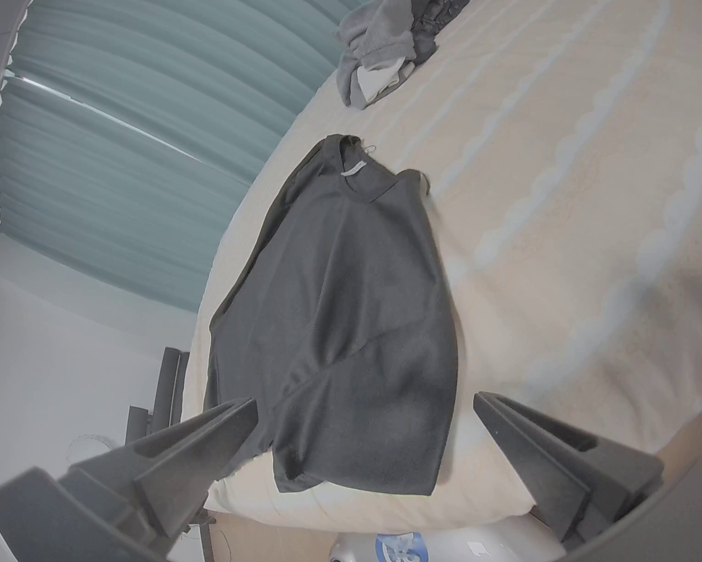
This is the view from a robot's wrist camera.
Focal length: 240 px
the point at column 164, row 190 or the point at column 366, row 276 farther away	The point at column 164, row 190.
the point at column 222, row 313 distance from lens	587 millimeters.
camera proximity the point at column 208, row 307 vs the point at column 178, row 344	The point at column 208, row 307.
